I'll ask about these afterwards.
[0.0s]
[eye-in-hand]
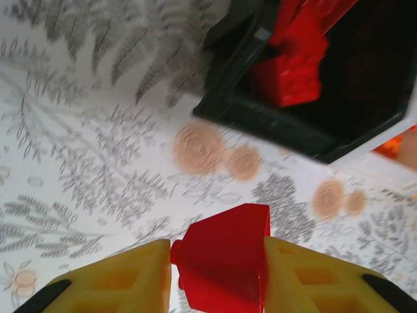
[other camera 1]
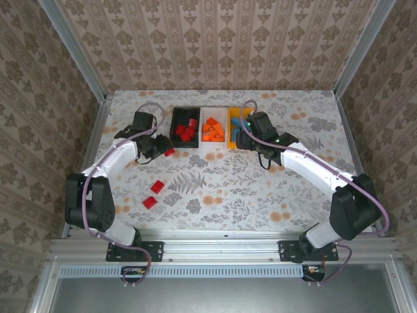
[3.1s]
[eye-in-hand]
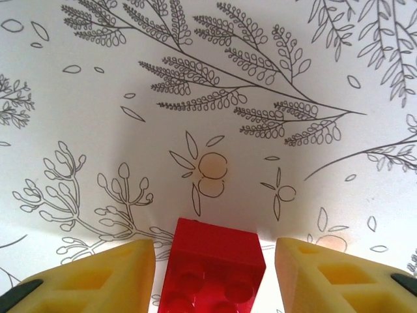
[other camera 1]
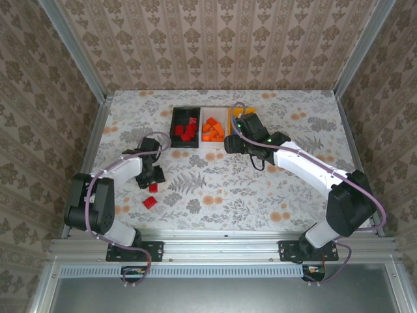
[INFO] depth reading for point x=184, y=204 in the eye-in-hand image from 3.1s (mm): 97
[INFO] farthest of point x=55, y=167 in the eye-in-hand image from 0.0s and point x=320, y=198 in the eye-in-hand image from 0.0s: point x=320, y=198 in the eye-in-hand image from 0.0s
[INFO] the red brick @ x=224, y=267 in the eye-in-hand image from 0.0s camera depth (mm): 82
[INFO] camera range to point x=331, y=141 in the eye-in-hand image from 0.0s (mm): 183
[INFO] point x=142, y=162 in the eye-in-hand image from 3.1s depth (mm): 92
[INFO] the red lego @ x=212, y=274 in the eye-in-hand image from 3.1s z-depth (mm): 83
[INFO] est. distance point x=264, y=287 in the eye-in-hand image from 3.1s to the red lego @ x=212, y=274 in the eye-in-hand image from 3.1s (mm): 37
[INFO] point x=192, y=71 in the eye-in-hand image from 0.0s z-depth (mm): 182
